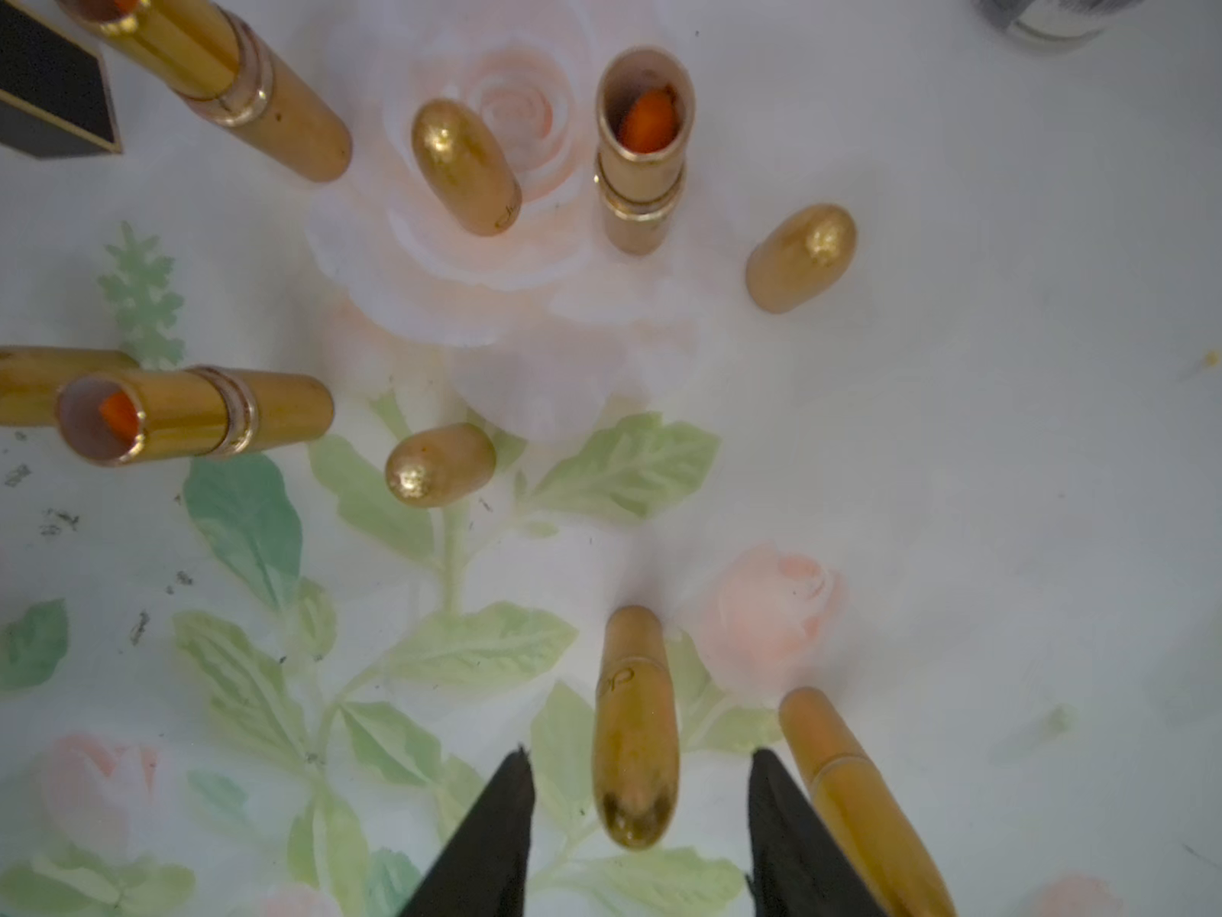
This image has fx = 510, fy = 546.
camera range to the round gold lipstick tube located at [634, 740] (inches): 4.0
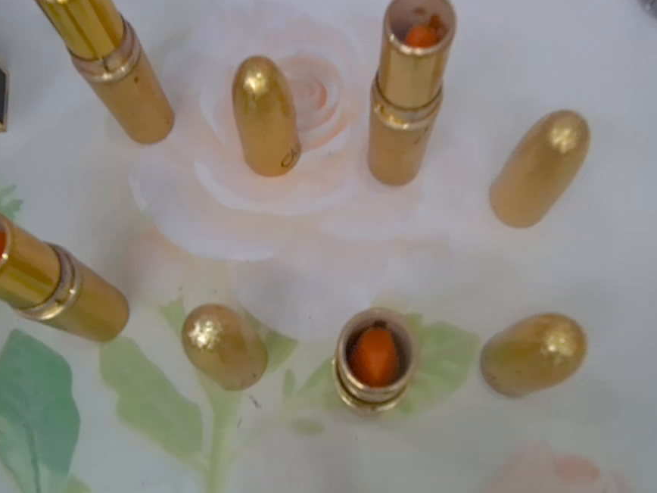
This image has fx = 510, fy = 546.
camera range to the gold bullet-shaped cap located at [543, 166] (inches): 5.5
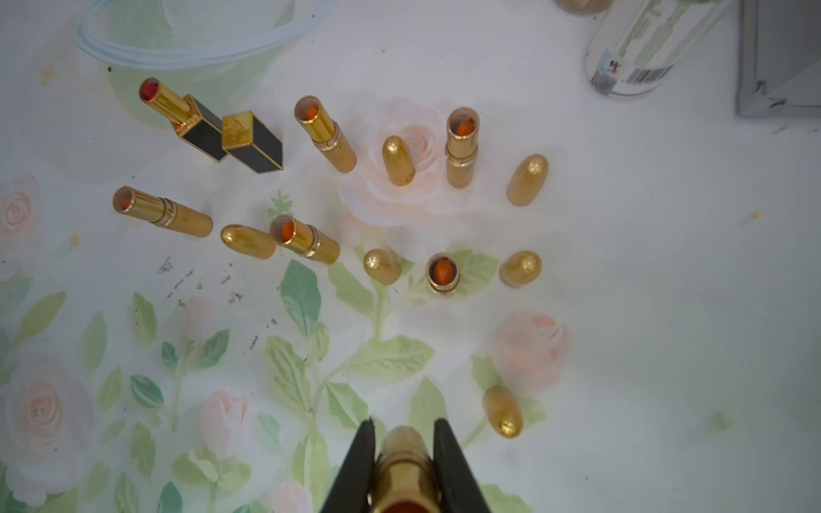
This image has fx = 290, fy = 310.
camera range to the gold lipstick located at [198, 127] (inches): 8.2
